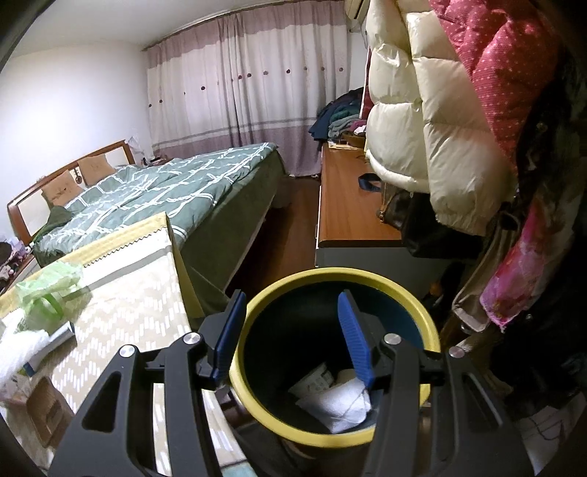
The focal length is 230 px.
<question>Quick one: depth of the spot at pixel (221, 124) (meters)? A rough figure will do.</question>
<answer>2.68 meters</answer>
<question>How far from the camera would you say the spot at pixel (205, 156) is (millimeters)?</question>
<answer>1958 millimeters</answer>
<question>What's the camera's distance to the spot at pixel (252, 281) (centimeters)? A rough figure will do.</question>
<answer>138 centimeters</answer>
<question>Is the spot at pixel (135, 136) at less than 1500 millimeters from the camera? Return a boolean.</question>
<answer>false</answer>
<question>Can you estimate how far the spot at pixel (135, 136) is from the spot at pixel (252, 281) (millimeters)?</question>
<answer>2870 millimeters</answer>
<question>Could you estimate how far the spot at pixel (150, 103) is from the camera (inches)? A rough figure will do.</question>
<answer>99 inches</answer>
